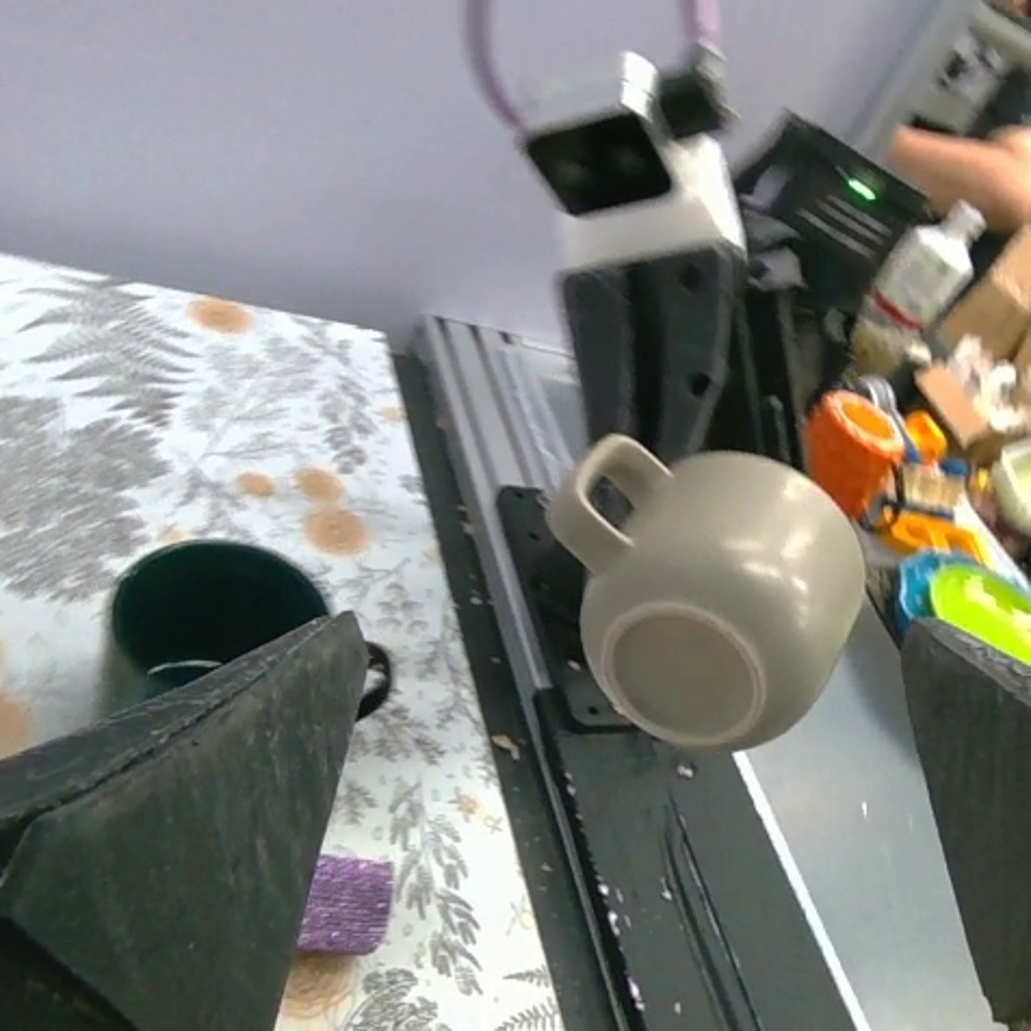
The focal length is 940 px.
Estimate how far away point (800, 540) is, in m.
0.214
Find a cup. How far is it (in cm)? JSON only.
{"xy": [724, 575], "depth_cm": 20.2}
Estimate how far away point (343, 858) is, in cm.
39.0
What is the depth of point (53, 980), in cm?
7.2
